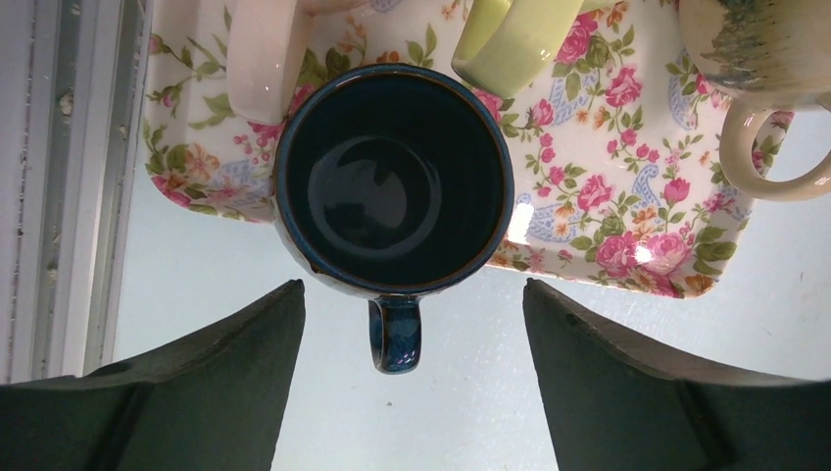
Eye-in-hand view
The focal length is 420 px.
Is the width of the dark blue mug @ column 393, row 176 above 100 millimeters? True or false? -> false
Could you check which is nearer to the camera, the floral tray @ column 630, row 220 or the dark blue mug @ column 393, row 176? Tell me briefly. -> The dark blue mug is nearer.
